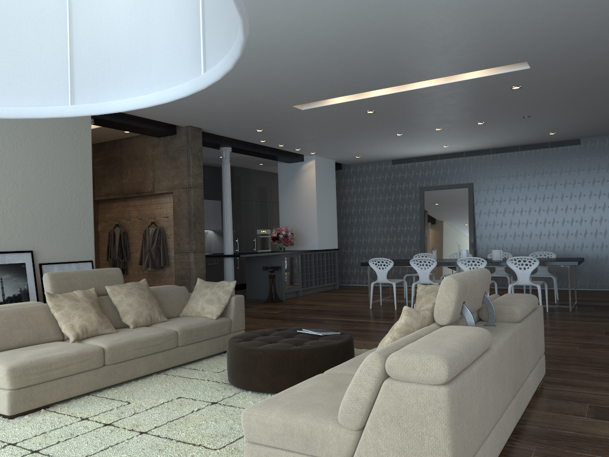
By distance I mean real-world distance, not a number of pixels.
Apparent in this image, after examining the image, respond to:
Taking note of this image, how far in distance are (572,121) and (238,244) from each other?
297 inches

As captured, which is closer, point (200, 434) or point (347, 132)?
point (200, 434)

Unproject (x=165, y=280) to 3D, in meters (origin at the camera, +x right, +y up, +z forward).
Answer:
(-2.27, -0.85, 8.63)

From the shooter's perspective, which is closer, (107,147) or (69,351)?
(69,351)

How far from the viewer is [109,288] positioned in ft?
16.1

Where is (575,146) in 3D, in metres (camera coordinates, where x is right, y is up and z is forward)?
(5.39, 1.63, 10.50)

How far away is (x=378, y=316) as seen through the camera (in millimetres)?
7720

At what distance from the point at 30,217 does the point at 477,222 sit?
8817 mm

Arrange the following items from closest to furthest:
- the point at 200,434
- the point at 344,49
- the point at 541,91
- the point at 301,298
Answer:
1. the point at 200,434
2. the point at 344,49
3. the point at 541,91
4. the point at 301,298

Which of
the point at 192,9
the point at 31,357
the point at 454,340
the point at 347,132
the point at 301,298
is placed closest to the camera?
the point at 192,9

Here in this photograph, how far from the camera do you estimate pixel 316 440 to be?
7.43 feet

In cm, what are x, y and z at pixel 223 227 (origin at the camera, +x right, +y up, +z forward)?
(-147, 3, 962)

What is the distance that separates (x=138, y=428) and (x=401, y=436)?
1909 mm

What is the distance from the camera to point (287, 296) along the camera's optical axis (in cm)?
1060

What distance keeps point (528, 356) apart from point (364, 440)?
179 centimetres

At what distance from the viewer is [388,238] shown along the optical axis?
1257cm

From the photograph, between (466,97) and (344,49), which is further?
(466,97)

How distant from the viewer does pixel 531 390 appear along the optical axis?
3523 millimetres

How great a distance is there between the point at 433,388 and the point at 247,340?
8.39 ft

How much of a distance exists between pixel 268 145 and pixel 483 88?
180 inches

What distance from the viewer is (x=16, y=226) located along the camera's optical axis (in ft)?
19.1

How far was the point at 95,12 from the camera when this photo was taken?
0.81 metres

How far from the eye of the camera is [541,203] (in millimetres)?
10821
